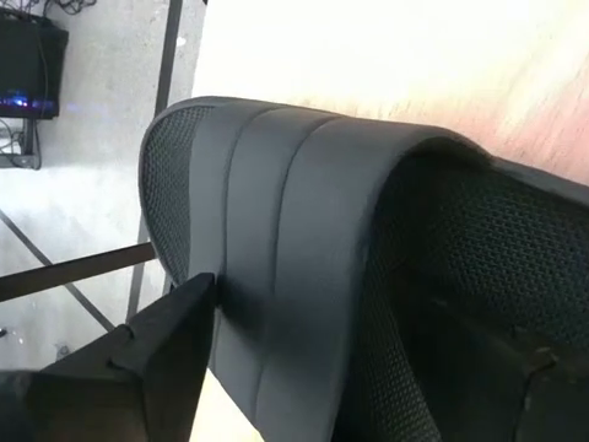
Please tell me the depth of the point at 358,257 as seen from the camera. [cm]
7.9 cm.
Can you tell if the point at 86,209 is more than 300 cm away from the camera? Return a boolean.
False
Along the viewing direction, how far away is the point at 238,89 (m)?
0.163 m.
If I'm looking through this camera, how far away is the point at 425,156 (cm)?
9.6 cm.
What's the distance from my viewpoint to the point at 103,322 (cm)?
205.0 cm.
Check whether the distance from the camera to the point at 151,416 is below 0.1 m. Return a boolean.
True
